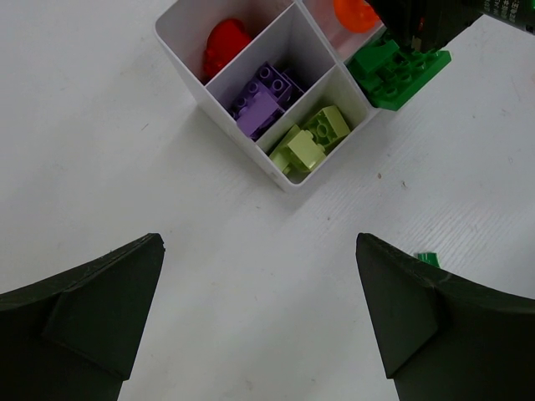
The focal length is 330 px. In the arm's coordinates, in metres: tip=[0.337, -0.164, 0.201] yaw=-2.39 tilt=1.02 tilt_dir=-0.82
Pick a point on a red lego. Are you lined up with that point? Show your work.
Red lego: pixel (229, 38)
Where the gripper would land, going straight down: (265, 244)
Offset right in the picture: about -0.027 m
Offset up in the picture: about 0.166 m
Picture right, in the arm's axes = (cos(yaw), sin(yaw)) = (cos(-2.39), sin(-2.39)) = (-0.731, -0.683)
Picture up, in the arm's axes = (-sin(yaw), cos(yaw)) = (0.683, -0.731)
Move = offset right * picture right + offset up * picture up = -0.027 * (-0.731, -0.683) + 0.166 * (0.683, -0.731) = (0.133, -0.103) m
Goal = tip + move = (0.337, -0.164) + (0.133, -0.103) = (0.470, -0.267) m
Length of the move = sqrt(0.133^2 + (-0.103)^2) = 0.168 m
Lined up (within 0.02 m)? 0.168 >= 0.02, so no
